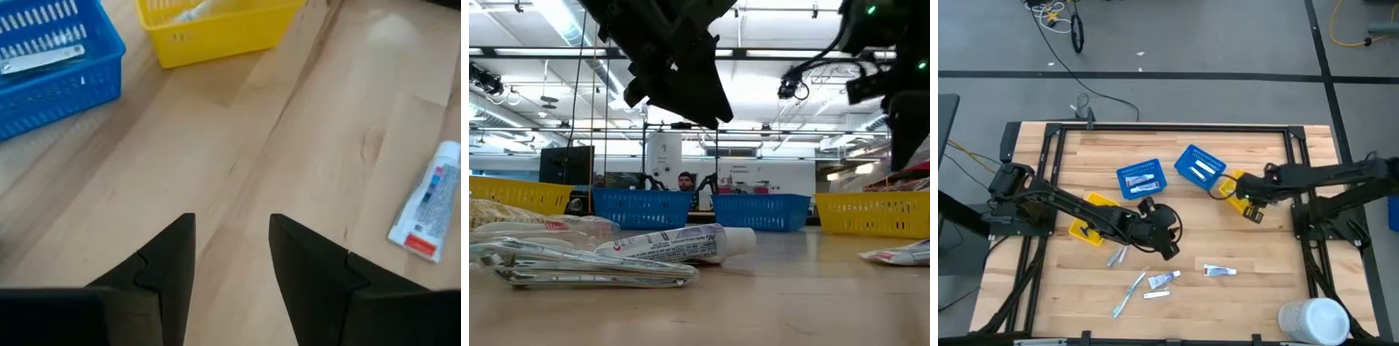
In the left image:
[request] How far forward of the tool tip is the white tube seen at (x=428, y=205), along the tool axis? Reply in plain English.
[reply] Something like 11.8 cm.
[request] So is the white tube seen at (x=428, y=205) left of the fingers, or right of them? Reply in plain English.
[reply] That's right.
